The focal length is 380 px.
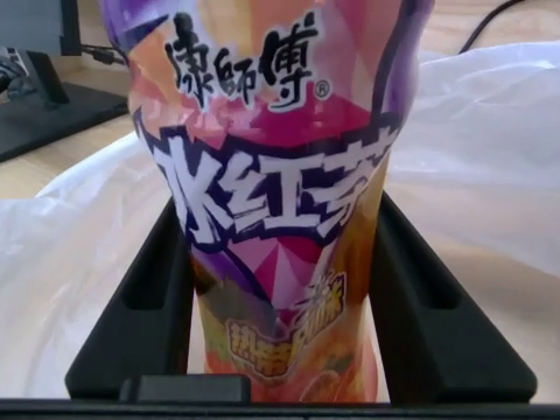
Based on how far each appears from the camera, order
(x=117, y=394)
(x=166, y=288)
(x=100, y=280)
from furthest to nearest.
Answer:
(x=100, y=280) > (x=166, y=288) > (x=117, y=394)

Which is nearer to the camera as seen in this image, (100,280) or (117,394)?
(117,394)

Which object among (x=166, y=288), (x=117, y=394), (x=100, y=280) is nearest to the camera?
(x=117, y=394)

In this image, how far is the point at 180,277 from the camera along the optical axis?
0.086 meters

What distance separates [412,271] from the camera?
0.091 metres

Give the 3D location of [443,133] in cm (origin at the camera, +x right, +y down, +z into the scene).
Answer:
(6.8, -3.2, 16.5)

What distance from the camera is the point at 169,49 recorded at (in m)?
0.059

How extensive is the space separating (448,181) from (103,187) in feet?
0.476

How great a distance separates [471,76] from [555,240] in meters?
0.076

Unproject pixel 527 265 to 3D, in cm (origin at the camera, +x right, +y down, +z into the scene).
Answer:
(10.9, 2.4, 17.6)

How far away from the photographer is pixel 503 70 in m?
0.156

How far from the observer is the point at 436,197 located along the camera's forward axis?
0.179m

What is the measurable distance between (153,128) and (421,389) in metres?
0.070

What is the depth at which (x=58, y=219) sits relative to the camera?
130 millimetres

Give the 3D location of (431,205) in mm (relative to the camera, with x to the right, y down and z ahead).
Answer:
(69, -2, 181)

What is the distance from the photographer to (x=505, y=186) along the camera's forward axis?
0.551ft

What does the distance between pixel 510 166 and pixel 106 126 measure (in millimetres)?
408

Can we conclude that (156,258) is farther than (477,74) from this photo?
No

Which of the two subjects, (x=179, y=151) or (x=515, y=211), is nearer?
(x=179, y=151)

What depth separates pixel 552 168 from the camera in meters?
0.160

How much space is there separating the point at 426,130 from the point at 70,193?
144mm

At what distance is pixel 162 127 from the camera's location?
2.61 inches

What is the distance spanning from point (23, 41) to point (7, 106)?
239 mm
